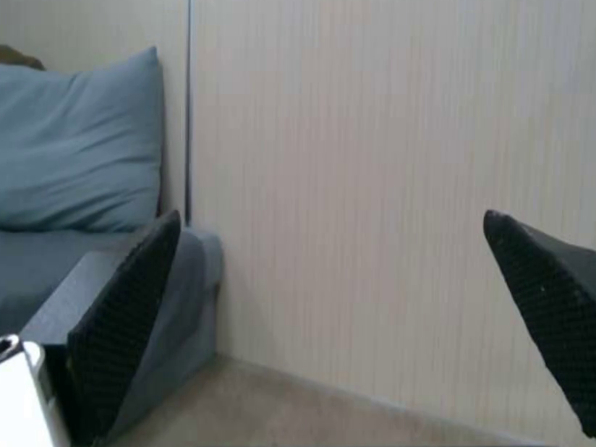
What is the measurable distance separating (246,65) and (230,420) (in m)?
0.68

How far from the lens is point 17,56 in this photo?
4.010 feet

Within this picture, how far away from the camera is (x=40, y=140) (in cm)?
94.2

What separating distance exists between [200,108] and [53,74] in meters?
0.44

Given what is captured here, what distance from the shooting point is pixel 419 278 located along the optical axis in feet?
2.73

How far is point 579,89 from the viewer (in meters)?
0.66

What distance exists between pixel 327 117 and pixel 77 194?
65.1cm

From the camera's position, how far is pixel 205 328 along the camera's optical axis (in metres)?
1.03

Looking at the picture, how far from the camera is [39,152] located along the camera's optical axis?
36.37 inches

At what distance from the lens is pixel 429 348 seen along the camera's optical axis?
0.84 metres

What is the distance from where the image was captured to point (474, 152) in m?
0.75

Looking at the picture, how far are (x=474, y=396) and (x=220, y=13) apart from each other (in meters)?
0.98

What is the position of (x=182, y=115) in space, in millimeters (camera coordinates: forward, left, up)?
(1063, 348, 245)

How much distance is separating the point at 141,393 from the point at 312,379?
441mm

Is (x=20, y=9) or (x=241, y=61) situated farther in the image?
(x=20, y=9)

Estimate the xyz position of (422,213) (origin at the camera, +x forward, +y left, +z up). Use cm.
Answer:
(81.2, -28.7, 1.8)

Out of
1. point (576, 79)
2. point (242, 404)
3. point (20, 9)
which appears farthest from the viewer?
point (20, 9)

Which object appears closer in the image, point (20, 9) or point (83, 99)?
point (83, 99)

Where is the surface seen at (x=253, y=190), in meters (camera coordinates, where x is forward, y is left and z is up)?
(0.996, 0.125, 0.070)

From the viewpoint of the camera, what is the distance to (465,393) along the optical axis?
82.1cm

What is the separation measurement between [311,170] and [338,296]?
25.7 cm

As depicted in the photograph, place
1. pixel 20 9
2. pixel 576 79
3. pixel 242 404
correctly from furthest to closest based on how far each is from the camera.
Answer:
pixel 20 9 → pixel 242 404 → pixel 576 79

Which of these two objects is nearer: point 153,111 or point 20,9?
point 153,111
